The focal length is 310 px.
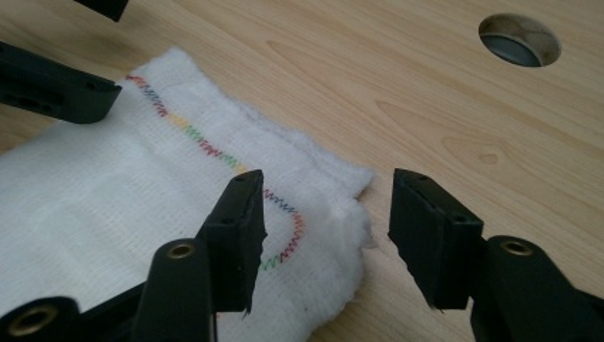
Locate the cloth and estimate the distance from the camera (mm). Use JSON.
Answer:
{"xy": [107, 214], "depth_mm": 122}

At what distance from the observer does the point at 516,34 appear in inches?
8.34

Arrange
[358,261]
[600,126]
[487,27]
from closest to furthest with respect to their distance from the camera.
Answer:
[358,261]
[600,126]
[487,27]

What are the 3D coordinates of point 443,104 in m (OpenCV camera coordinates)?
(0.078, -0.036, 0.169)

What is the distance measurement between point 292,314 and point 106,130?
116 mm

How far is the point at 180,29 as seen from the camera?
0.191 metres

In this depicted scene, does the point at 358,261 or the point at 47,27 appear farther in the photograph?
the point at 47,27

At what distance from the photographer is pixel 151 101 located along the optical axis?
0.146 metres

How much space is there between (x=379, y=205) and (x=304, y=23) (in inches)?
5.04

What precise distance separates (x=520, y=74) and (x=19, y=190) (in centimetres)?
25.9

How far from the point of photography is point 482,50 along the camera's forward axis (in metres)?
0.190

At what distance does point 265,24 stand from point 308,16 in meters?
0.029

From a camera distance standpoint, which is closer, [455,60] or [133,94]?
[133,94]

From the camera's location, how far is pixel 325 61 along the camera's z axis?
18.1cm

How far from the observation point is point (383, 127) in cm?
16.0

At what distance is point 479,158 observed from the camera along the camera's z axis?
6.01 inches

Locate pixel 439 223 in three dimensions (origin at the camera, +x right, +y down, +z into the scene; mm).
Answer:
(31, 12, 70)

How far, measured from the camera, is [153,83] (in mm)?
150
